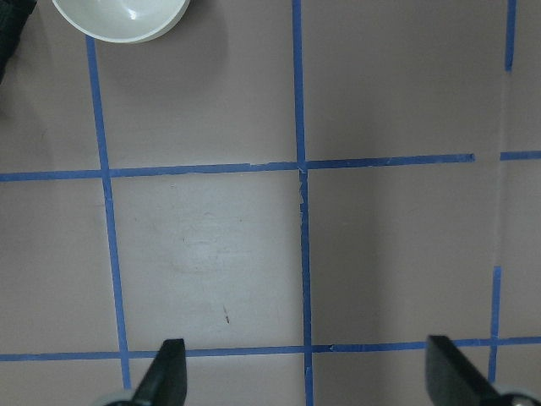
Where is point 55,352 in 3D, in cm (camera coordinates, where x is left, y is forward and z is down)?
(28.7, 51.6, 19.5)

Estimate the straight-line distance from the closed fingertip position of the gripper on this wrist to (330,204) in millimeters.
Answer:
331

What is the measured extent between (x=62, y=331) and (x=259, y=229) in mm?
292

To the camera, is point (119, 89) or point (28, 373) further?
point (28, 373)

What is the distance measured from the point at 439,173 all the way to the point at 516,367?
0.28m

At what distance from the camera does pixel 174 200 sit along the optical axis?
1.583 ft

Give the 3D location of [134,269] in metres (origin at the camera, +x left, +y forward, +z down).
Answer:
(0.175, 0.497, 0.082)

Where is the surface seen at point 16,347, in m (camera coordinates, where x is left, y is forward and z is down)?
(0.338, 0.515, 0.188)

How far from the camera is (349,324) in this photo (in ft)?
1.66

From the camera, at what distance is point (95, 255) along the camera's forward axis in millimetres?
494

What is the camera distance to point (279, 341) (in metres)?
0.51

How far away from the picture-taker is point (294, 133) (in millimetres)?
468

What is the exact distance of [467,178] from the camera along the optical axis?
0.47m

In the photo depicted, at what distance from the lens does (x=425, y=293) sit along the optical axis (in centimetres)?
49.7

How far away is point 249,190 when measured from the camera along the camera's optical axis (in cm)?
47.9

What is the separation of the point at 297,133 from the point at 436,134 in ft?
0.54

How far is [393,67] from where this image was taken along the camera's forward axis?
45.4cm

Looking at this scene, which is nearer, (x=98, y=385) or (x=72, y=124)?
(x=72, y=124)

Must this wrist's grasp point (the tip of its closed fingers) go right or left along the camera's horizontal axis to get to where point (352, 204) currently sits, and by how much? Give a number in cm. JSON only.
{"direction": "right", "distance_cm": 8.6}

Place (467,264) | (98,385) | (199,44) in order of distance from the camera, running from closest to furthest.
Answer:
(199,44) → (467,264) → (98,385)

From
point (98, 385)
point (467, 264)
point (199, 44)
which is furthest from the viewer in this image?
point (98, 385)

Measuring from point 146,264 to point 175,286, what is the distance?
46mm

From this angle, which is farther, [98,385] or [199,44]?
[98,385]

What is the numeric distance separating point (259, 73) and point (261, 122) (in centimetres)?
5.6

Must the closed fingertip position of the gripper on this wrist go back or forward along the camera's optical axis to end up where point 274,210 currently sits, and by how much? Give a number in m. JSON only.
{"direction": "forward", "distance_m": 0.322}

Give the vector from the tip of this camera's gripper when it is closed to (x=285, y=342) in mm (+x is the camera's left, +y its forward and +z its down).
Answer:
(-4, 349, 122)

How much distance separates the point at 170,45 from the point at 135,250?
252 millimetres
